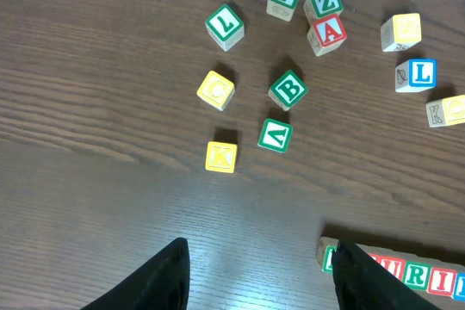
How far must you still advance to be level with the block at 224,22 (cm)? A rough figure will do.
Looks like 25 cm.
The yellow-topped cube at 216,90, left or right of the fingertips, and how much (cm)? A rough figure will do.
For the yellow-topped cube at 216,90: 4 cm left.
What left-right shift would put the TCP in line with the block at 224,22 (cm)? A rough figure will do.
Should be 4 cm left.
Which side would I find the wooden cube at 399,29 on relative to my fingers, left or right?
Hmm, right.
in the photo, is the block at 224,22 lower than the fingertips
No.
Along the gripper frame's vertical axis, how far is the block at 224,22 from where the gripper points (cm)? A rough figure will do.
Move 7 cm up.
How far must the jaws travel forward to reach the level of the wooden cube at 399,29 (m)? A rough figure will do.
Close to 0.26 m.
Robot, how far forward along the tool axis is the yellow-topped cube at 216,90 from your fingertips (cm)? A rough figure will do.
I'd say 22 cm.
